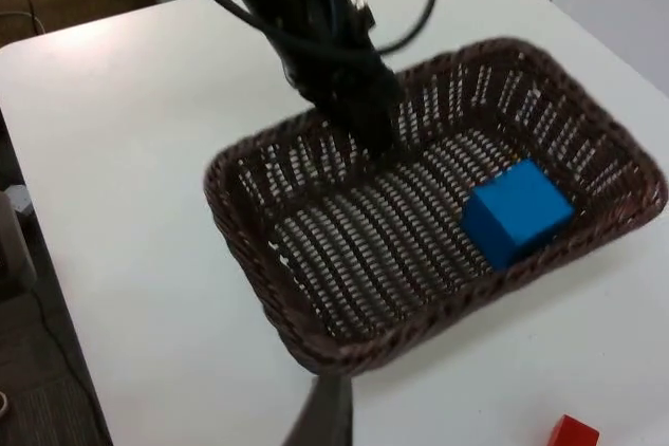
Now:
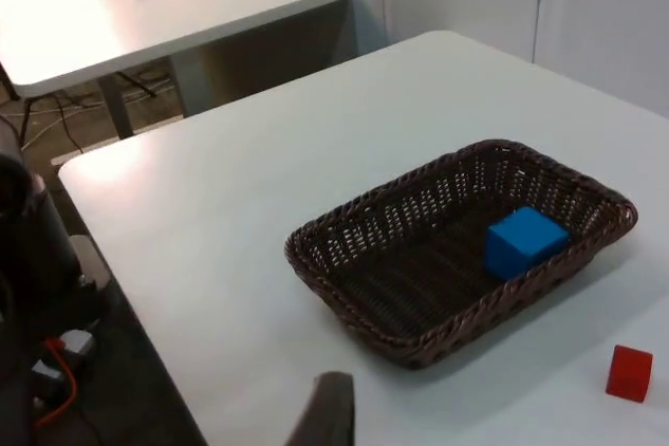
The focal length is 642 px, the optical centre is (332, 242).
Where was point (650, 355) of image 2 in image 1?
[597, 433]
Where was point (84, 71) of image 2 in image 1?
out of view
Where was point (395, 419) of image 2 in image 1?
hidden
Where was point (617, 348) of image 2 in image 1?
[565, 417]
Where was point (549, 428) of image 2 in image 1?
out of view
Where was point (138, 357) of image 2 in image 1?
hidden
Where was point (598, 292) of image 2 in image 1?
[560, 329]
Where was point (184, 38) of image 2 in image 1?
out of view
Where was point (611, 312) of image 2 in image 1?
[568, 356]
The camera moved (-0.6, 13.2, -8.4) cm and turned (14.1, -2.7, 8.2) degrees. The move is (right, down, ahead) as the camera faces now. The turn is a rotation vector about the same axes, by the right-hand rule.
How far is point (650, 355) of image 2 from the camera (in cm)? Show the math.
Match in image 1: (597, 433)
Lens distortion: small
With the camera's turn undone = (597, 433) rotated by (-14.1, 2.7, -8.2) degrees = (704, 579)
Shift in y = 579 − 355 = 224 px
Pixels from centre = 579 − 242 = 337 px
Depth = (focal length × move down − pixels from centre × move ahead) ÷ shift = (642 × 13.2 − 337 × (-8.4)) ÷ 224 = (8474.4 − (-2830.8)) ÷ 224 = 11305.2 ÷ 224 = 50.5 cm
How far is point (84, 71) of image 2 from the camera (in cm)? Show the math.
Match in image 1: out of view, so can't triangulate
Depth ≈ 116.3 cm
